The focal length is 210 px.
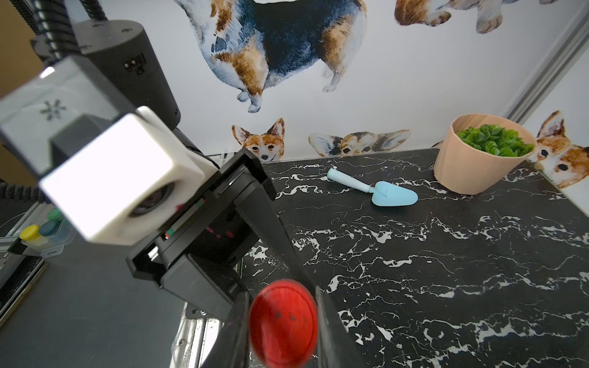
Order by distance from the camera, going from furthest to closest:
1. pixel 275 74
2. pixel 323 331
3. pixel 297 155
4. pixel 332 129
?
pixel 297 155, pixel 332 129, pixel 275 74, pixel 323 331

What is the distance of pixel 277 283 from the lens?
9.4 cm

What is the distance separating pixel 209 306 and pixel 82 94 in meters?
0.106

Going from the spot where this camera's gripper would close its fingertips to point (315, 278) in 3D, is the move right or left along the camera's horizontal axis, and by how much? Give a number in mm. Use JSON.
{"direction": "right", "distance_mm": 54}

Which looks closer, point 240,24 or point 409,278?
point 409,278

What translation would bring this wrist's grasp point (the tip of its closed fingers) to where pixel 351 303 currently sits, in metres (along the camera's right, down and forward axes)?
(0.112, 0.137, 0.259)

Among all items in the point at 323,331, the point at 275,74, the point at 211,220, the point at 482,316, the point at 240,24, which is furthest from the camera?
the point at 275,74

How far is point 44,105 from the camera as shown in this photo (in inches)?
2.12

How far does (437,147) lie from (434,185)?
200 millimetres

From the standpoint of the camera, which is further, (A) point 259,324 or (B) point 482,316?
(B) point 482,316

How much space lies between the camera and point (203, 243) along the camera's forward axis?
0.127m

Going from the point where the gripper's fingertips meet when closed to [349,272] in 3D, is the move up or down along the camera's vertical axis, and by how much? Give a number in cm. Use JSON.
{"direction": "down", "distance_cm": 9.9}

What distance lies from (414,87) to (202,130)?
21.51 inches

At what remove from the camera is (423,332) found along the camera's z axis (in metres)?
0.321

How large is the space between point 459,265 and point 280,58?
0.515m

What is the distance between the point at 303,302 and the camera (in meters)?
0.088

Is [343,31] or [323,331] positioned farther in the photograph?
[343,31]

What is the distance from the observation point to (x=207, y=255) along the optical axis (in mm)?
135

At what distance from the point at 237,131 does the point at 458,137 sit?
1.649 feet

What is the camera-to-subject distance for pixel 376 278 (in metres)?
0.374

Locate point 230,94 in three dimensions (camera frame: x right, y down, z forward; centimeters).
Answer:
(-13.4, -20.7, 49.7)

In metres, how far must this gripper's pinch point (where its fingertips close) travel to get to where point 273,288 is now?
0.011

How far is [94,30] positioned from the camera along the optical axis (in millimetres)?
124

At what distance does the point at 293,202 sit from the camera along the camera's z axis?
19.53 inches

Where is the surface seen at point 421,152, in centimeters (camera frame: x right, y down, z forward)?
(36.9, -8.6, 55.8)

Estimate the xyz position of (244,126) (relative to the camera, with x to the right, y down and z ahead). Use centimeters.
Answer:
(-11.4, -15.1, 56.2)

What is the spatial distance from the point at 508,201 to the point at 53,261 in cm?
99.6
